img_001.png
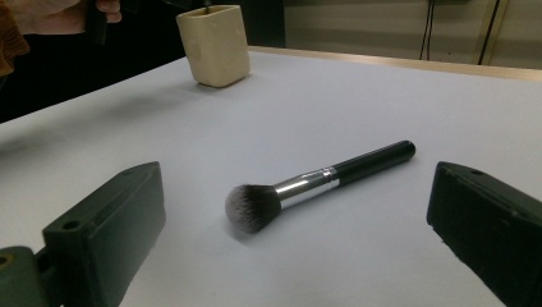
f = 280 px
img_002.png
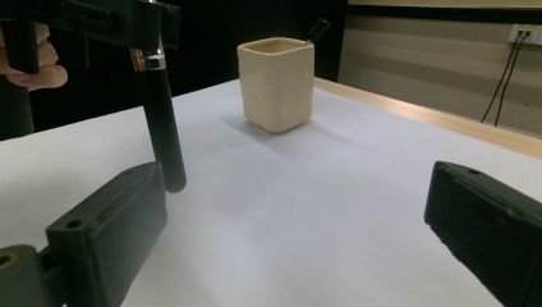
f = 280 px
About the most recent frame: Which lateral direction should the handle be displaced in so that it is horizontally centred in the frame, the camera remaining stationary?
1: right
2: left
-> 1
